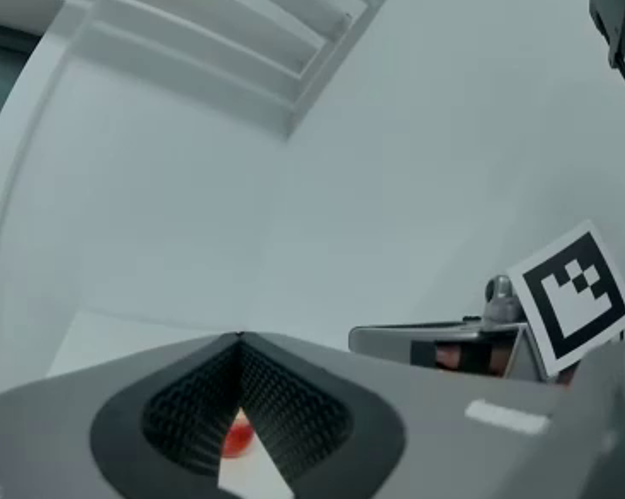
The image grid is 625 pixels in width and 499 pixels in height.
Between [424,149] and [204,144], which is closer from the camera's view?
[424,149]

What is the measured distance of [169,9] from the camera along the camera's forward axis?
0.66 meters

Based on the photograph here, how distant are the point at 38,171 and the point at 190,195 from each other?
511 millimetres

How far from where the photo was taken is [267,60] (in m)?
0.94

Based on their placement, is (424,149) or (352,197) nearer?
(424,149)

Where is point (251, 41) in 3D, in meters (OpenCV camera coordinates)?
(-0.221, -0.906, 0.890)

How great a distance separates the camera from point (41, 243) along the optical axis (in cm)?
50.1

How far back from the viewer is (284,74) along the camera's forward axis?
1.00 metres

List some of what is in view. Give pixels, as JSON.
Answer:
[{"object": "apple", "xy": [236, 434]}]

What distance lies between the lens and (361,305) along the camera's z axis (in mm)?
670

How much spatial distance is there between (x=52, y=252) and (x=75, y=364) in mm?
427

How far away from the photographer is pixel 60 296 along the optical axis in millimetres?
547

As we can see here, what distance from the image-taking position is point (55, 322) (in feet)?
1.77

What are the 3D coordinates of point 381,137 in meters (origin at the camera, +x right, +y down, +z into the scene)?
(0.208, -0.312, 0.708)

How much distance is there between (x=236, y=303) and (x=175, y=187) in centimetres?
47.8

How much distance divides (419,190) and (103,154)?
3.007ft

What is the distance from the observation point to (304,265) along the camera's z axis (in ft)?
2.76

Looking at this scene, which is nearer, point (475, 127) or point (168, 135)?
point (475, 127)
